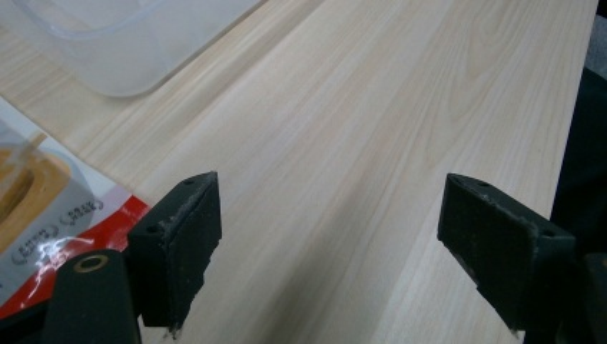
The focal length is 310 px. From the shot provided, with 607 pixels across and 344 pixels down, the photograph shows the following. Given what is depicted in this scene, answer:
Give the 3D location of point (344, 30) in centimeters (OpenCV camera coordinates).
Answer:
(2.8, -9.7, 21.3)

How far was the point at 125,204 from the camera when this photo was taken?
0.14 m

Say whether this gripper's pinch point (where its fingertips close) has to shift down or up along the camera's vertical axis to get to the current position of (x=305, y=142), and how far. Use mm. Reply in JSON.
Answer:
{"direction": "up", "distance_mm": 24}

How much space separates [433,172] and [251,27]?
5.77 inches

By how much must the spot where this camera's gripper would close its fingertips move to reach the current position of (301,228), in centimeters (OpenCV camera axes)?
(-1.1, 2.0, 3.6)

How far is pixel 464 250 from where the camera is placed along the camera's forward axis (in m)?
0.08

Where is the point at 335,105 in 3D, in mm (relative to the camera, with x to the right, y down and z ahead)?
(19, -40, 184)

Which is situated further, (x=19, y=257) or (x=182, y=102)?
(x=182, y=102)

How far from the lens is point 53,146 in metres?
0.15

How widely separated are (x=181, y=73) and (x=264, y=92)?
5.0 cm

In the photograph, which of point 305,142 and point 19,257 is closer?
point 19,257

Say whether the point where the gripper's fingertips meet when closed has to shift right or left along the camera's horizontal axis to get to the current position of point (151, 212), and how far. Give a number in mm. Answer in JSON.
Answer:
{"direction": "left", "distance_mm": 46}

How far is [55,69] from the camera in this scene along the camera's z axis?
174 millimetres

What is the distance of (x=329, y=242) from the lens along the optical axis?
0.15 m

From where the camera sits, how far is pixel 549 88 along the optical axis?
21.0 cm

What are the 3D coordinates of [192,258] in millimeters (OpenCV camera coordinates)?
(-28, 22, 78)

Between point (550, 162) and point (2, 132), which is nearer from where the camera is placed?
point (2, 132)

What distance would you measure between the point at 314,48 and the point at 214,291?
157 mm

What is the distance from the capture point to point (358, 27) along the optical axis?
216 mm

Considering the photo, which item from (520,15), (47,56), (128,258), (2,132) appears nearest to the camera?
(128,258)

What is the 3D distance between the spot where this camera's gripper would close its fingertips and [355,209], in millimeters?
48

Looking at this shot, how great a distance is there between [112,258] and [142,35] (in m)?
0.11

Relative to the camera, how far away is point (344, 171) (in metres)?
0.17

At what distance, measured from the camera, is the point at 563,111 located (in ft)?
0.66

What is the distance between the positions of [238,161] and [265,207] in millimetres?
29

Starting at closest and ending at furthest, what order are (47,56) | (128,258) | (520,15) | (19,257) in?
(128,258) → (19,257) → (47,56) → (520,15)

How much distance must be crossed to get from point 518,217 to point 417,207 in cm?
9.4
